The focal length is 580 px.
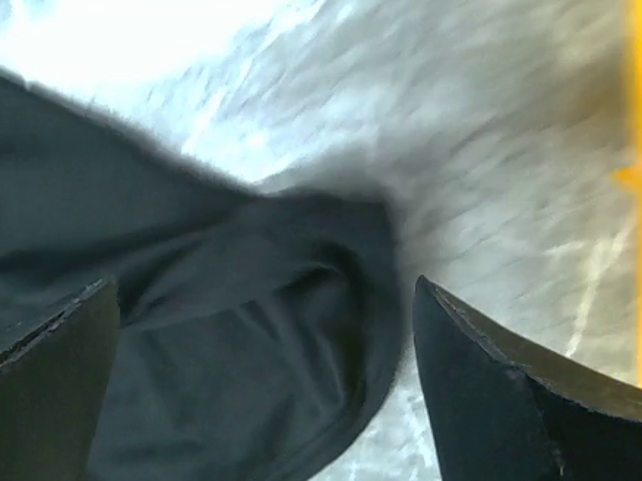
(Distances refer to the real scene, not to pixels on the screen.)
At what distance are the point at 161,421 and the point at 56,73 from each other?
171mm

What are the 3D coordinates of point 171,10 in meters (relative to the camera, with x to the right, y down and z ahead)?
(-0.054, -0.083, 0.202)

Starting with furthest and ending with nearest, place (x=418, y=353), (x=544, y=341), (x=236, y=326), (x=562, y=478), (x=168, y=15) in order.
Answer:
(x=236, y=326)
(x=544, y=341)
(x=168, y=15)
(x=418, y=353)
(x=562, y=478)

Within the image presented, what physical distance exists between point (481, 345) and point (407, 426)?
171 millimetres

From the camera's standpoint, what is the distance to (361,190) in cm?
21.7

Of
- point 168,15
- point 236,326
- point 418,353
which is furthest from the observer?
point 236,326

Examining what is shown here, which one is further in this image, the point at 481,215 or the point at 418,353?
the point at 481,215

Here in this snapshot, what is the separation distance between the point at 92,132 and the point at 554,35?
173 millimetres

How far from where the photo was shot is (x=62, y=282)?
0.25 m

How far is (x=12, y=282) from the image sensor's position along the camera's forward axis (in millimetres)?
255

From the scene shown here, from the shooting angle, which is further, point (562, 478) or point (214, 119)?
point (214, 119)

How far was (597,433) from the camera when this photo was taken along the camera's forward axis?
0.06 m

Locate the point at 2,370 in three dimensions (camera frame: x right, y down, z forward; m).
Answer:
(-0.049, 0.020, 0.086)

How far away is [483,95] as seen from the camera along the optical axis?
7.72 inches

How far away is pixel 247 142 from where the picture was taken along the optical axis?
21.7 centimetres

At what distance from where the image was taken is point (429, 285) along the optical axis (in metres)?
0.14

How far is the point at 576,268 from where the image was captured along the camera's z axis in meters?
0.21

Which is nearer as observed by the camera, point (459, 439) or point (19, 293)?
point (459, 439)

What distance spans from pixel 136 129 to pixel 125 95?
1.4cm

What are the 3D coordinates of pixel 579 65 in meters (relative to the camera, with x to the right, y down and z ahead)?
(0.083, -0.056, 0.187)

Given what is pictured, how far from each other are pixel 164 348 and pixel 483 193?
158mm

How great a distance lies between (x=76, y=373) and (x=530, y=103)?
0.528 feet

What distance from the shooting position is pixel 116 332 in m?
0.14
